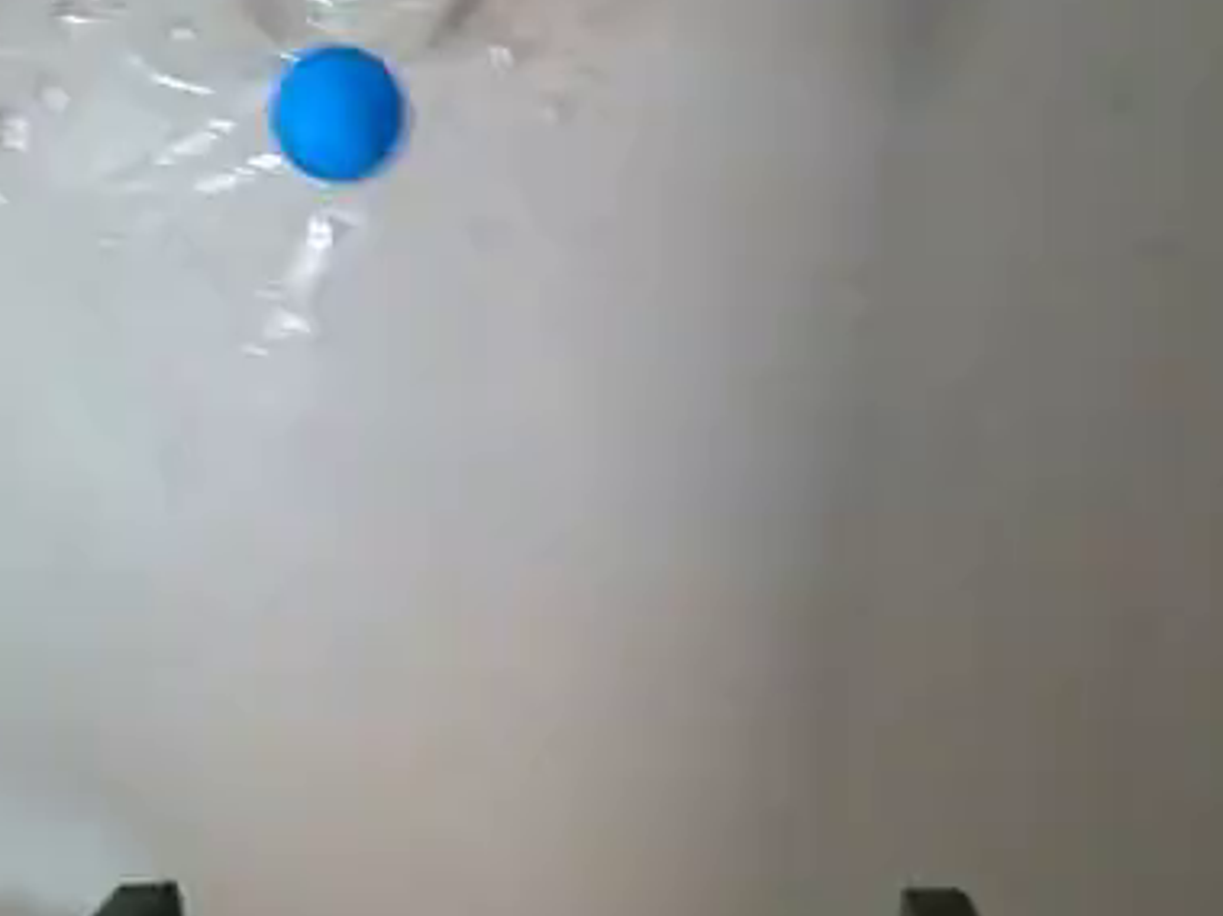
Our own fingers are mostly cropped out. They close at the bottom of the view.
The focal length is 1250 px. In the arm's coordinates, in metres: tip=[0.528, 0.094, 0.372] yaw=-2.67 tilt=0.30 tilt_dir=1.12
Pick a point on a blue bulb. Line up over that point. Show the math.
Blue bulb: at (343, 117)
Spot straight below the gripper: (820, 340)
Gap right in the picture: about -0.119 m
Gap up in the picture: about 0.091 m
Picture right, in the arm's axes = (cos(yaw), sin(yaw)) = (cos(-2.67), sin(-2.67)) = (-0.891, -0.454)
Picture up, in the arm's axes = (-sin(yaw), cos(yaw)) = (0.454, -0.891)
Move = gap right * picture right + gap up * picture up = -0.119 * (-0.891, -0.454) + 0.091 * (0.454, -0.891) = (0.147, -0.027) m
New position = tip + move = (0.528, 0.094) + (0.147, -0.027) = (0.675, 0.067) m
Distance to move = sqrt(0.147^2 + (-0.027)^2) = 0.149 m
Lined up before moving (within 0.02 m)? 0.149 >= 0.02, so no
